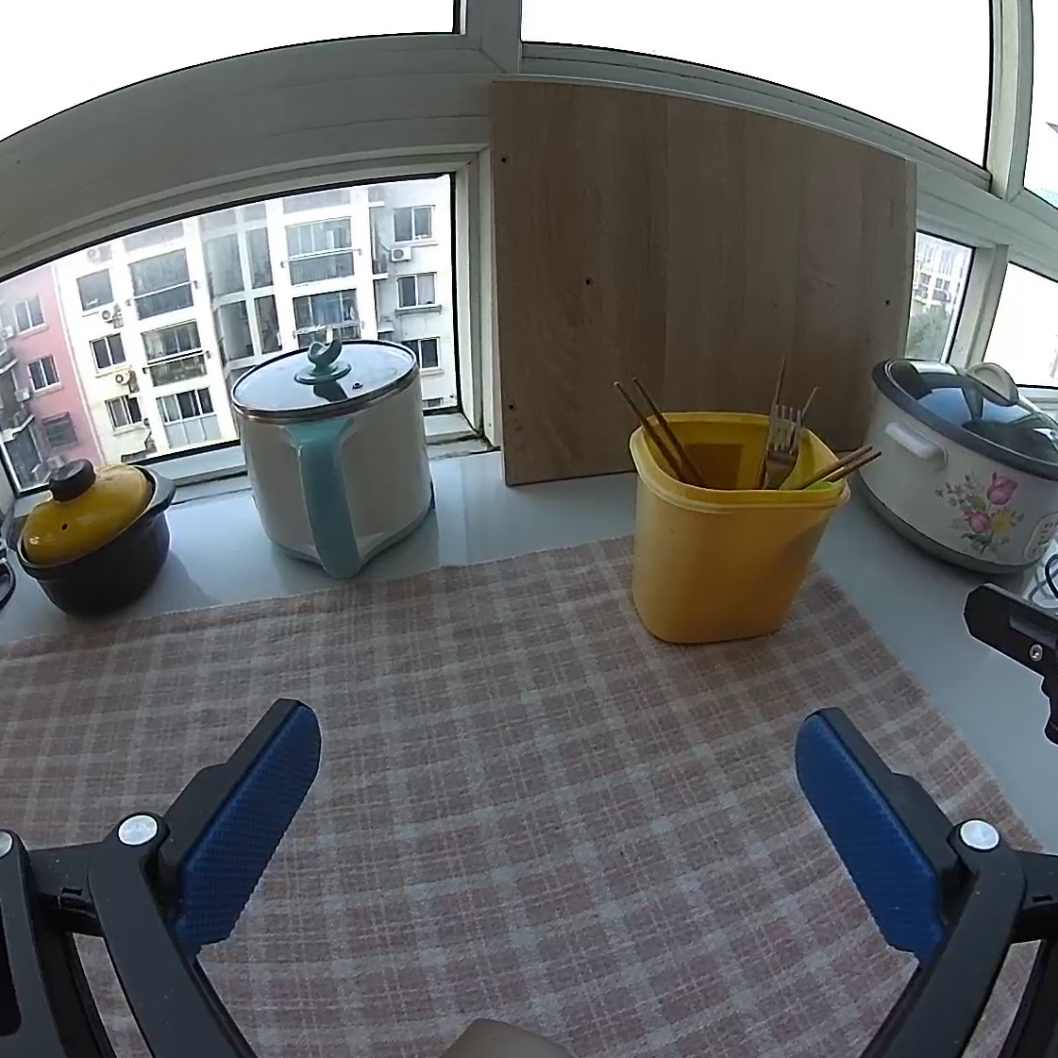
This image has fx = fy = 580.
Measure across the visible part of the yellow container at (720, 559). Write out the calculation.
Actual size ≈ 17.2 cm
Opposite edges: (737, 413), (742, 637)
Apparent size = √((742 - 737)² + (637 - 413)²) = 224 px
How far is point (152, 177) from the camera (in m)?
0.37
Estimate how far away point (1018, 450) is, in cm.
44.0
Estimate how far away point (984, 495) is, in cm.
43.8
